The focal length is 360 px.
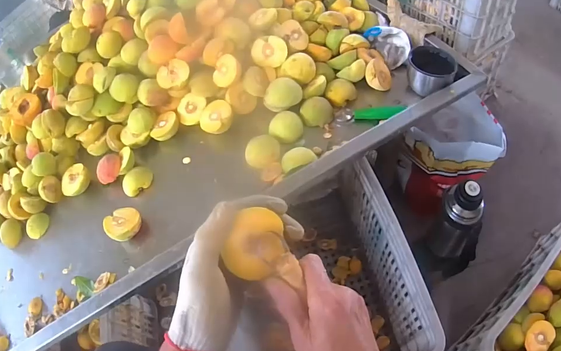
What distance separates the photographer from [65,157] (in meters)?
0.664

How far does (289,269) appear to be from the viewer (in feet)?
0.974

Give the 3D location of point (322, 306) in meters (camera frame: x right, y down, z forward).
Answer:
(0.036, 0.108, 0.282)

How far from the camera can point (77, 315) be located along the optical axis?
1.431ft

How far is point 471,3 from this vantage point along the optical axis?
776mm

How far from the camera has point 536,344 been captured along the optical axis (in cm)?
48.2

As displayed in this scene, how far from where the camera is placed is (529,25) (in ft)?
4.839

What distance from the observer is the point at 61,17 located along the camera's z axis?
1.126m

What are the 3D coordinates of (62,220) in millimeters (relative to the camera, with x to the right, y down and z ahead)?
(-425, 76, 608)

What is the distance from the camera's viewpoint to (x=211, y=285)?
0.908ft

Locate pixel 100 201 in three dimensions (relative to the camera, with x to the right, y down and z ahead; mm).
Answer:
(-343, 42, 624)

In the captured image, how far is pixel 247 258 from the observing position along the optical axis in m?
0.303
